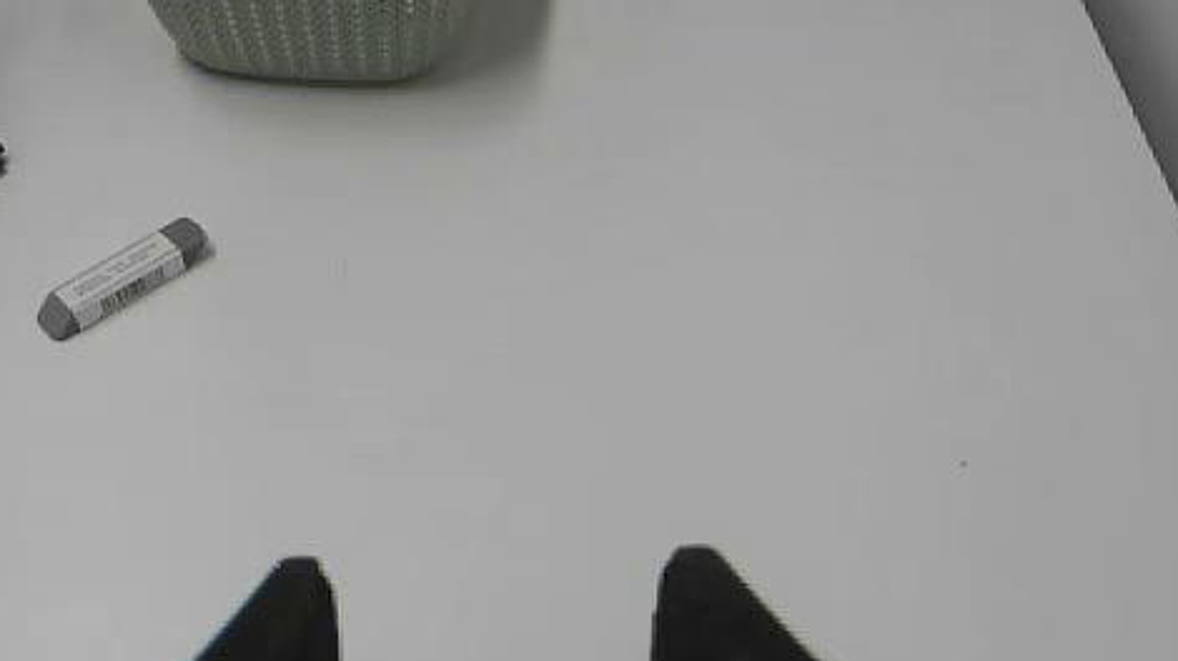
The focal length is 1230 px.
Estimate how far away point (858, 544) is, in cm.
39.1
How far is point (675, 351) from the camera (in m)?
0.44
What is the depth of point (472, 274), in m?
0.46
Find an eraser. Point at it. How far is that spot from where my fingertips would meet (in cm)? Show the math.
Where the fingertips would meet: pixel (502, 649), depth ≈ 12.1 cm
Eraser: pixel (166, 251), depth ≈ 44.7 cm
Ahead = object depth - fingertip depth = 44.7 - 12.1 = 32.6 cm
Right of the fingertips ≈ -12.5 cm
Down from the fingertips ≈ -7.6 cm
Straight-line distance = √(ahead² + right² + down²) = √(32.6² + (-12.5)² + (-7.6)²) = 35.7 cm
